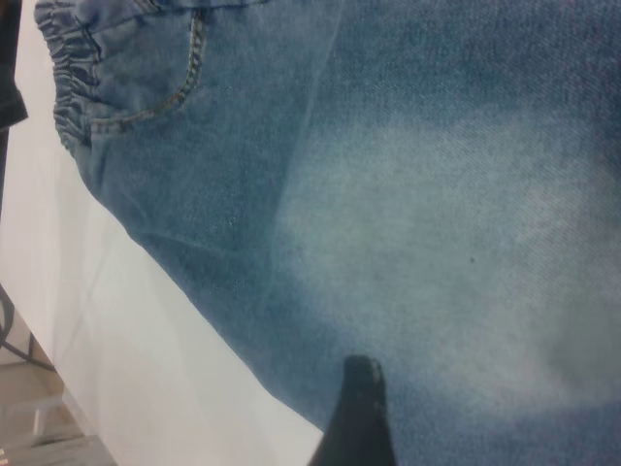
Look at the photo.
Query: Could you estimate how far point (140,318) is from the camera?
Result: ~459 mm.
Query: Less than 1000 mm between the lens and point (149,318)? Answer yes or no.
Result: Yes.
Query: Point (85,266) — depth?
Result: ~533 mm.
